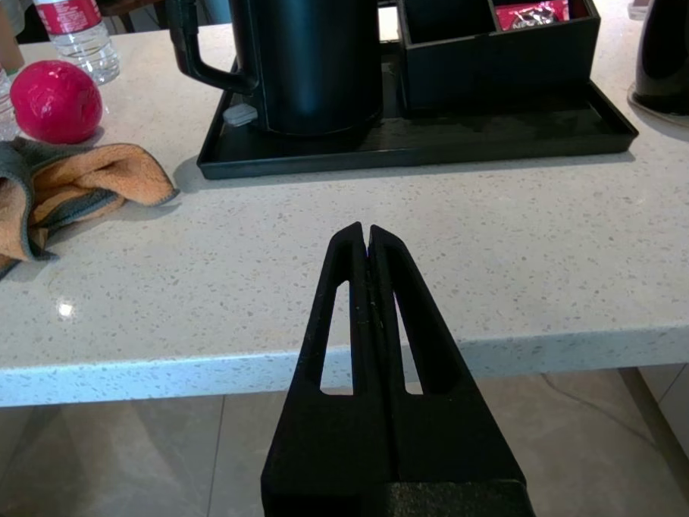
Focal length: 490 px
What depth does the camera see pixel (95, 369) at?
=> Approximately 29.4 cm.
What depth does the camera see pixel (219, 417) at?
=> Approximately 128.8 cm.
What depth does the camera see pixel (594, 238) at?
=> Approximately 34.4 cm.
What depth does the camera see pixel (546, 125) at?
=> Approximately 45.1 cm.
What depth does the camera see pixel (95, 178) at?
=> Approximately 38.7 cm.
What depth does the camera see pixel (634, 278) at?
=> Approximately 31.5 cm.
